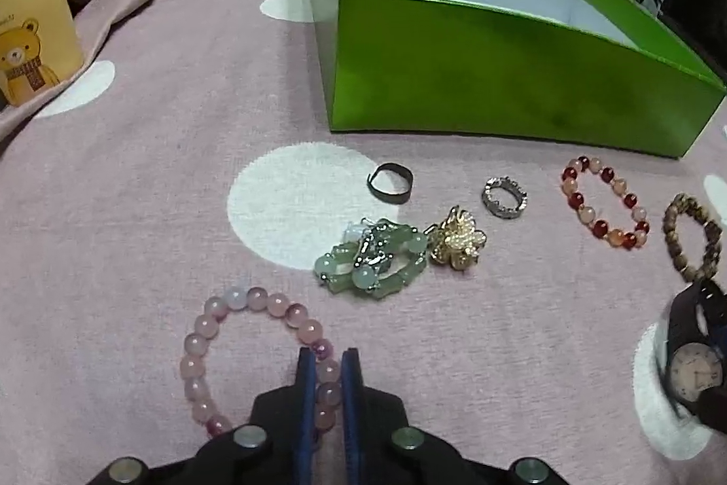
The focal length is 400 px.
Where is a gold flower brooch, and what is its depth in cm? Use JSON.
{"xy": [457, 234], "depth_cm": 14.7}
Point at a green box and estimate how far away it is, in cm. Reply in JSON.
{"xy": [490, 64], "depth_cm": 15.7}
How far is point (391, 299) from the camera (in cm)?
14.5
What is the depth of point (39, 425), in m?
0.109
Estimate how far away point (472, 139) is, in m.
0.195
